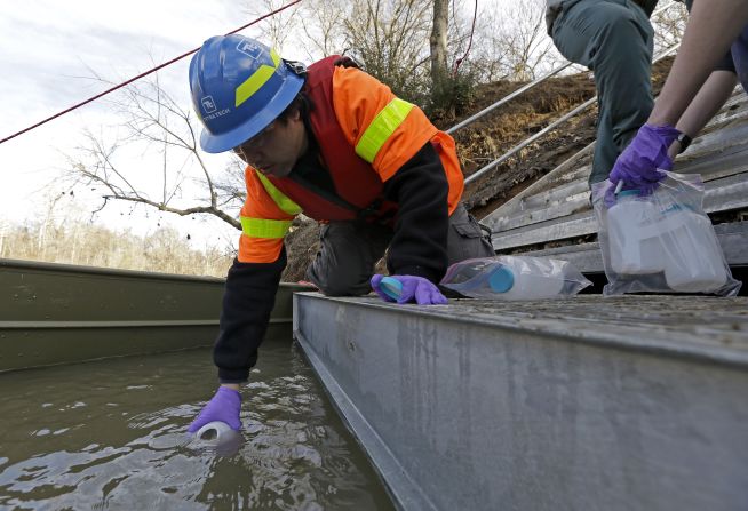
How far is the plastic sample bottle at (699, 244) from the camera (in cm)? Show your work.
Edge pixels: (686, 207), (686, 292)
Physical size ≈ 27.4 cm
Apparent size = 292 − 207 = 85 px
Focal length ≈ 430 px
Depth = focal length × physical size ÷ apparent size = 430 × 27.4 ÷ 85 = 138.6 cm
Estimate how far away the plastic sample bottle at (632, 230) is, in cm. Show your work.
Edge pixels: (630, 195), (638, 274)
Physical size ≈ 27.9 cm
Apparent size = √((638 − 630)² + (274 − 195)²) = 79 px
Depth = focal length × physical size ÷ apparent size = 430 × 27.9 ÷ 79 = 151.9 cm
